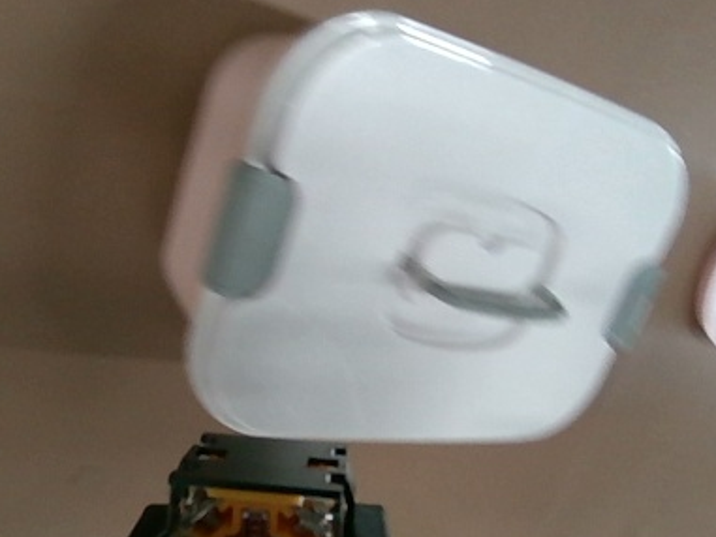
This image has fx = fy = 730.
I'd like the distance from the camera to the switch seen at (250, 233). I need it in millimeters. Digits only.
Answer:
350
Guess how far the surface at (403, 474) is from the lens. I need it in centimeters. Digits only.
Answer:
72.6
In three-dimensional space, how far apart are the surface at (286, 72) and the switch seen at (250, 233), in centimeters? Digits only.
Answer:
7.7
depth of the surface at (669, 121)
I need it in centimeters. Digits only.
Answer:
72.6
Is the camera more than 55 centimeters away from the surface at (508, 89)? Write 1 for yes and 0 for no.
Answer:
0
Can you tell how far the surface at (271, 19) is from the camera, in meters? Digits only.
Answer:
0.479
